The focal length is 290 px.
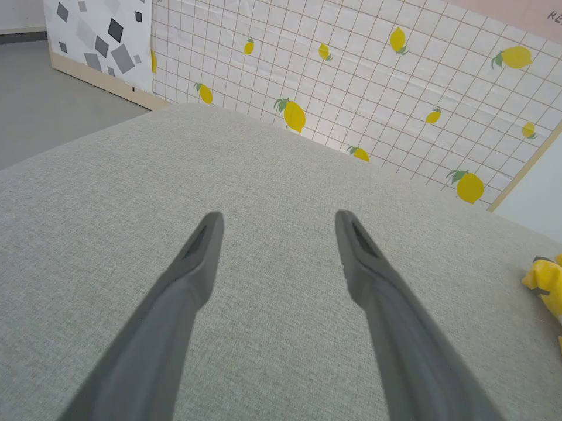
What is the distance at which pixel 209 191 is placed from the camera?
273 mm

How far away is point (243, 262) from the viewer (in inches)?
8.61

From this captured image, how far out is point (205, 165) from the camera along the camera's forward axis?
0.306 m

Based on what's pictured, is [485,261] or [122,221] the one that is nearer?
[122,221]

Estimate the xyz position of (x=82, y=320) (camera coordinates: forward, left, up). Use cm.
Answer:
(16.2, 11.7, -6.5)

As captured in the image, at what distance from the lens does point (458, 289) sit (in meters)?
0.254

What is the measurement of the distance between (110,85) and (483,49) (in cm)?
128.3

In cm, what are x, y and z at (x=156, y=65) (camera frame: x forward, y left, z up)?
(99.7, 45.7, 53.4)

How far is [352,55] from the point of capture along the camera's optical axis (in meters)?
0.791

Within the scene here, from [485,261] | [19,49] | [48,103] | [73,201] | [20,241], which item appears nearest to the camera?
[20,241]

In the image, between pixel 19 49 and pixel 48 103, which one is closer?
pixel 48 103

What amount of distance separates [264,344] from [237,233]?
9.2 cm

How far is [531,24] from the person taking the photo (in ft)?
2.099

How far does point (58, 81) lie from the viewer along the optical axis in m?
1.133

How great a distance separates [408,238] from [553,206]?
109.6cm

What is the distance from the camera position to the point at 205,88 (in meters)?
0.987

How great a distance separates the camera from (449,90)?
76.3 cm

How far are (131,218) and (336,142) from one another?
2.637 feet

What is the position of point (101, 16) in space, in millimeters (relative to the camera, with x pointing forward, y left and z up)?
(955, 651, 708)

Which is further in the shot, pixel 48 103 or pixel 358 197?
pixel 48 103

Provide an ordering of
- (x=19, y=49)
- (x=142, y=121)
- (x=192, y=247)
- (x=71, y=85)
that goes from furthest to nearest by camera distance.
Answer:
(x=19, y=49)
(x=71, y=85)
(x=142, y=121)
(x=192, y=247)

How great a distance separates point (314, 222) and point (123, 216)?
0.167 metres
